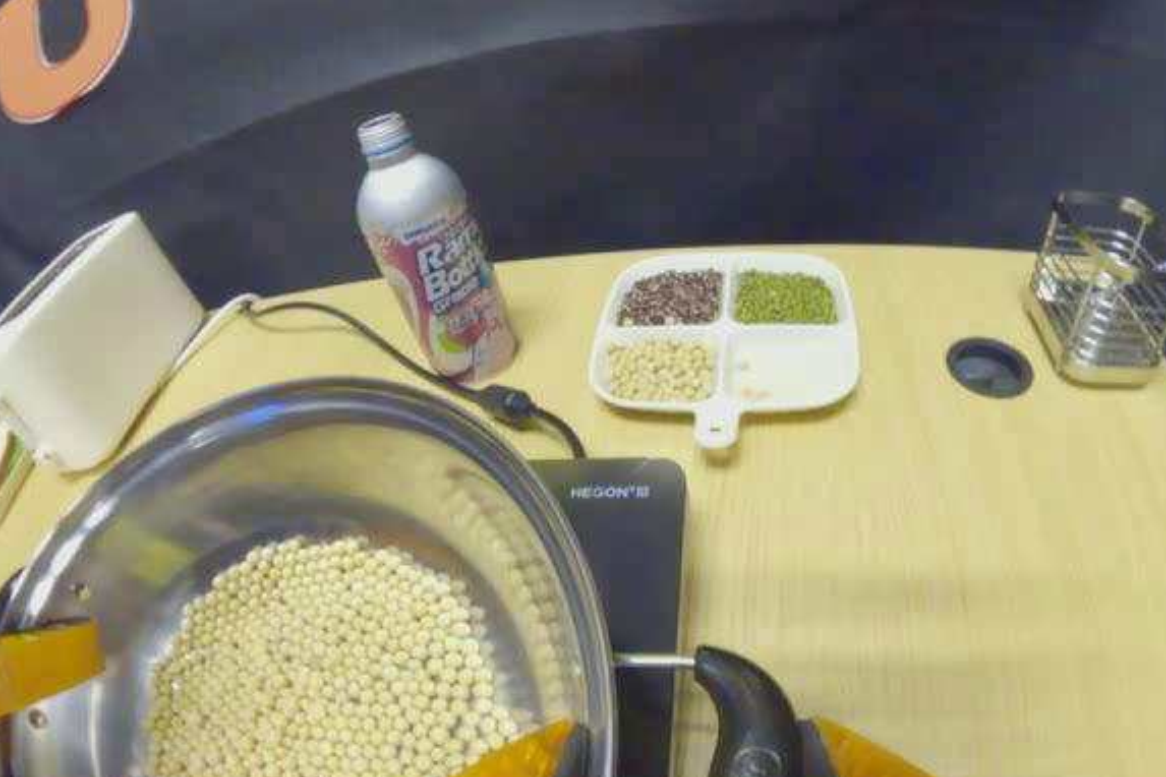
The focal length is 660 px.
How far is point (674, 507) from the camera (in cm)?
27.5
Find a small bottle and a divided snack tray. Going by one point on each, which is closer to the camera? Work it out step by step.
Small bottle: pixel (418, 224), depth ≈ 31.9 cm
Divided snack tray: pixel (780, 361), depth ≈ 37.6 cm
Comparison: 31.9 < 37.6
Answer: small bottle
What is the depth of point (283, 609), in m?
0.223
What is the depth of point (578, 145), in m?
0.522
